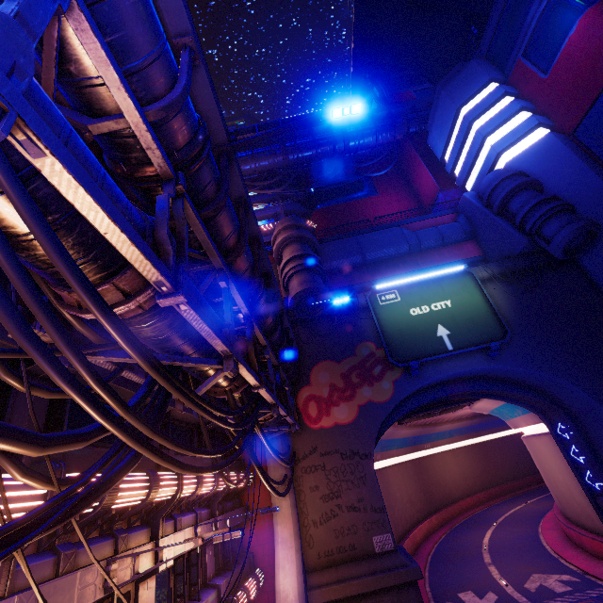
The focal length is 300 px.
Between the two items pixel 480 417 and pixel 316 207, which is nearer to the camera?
pixel 316 207

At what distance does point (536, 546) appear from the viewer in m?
24.7

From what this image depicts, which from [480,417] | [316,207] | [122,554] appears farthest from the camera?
[480,417]

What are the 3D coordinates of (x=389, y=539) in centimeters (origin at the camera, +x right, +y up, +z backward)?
(436, -1177, -1492)

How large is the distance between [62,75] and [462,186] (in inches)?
1419

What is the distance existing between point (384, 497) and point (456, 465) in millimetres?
22686

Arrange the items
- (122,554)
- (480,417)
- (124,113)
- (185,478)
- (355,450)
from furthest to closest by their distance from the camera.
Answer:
(480,417) > (355,450) > (185,478) > (122,554) > (124,113)

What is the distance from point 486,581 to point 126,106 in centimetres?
3152

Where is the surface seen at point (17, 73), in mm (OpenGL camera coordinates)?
(-1941, 1555, -2061)

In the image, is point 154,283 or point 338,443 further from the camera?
point 338,443

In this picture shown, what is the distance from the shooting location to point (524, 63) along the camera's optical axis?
2539cm

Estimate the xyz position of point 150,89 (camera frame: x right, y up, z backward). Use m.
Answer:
(-2.16, 3.02, -4.31)

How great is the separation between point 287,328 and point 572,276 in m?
20.3

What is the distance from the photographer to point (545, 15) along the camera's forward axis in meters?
23.1

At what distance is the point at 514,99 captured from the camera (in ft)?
85.9

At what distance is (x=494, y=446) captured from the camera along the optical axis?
5128 cm

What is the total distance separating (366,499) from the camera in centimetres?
1580

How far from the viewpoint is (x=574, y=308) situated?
19656mm

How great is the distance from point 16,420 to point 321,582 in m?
15.0

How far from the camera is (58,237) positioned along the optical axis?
3041 mm

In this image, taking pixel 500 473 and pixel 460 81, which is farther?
pixel 500 473

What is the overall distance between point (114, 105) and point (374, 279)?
2218 centimetres

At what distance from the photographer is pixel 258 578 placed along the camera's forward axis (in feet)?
49.6
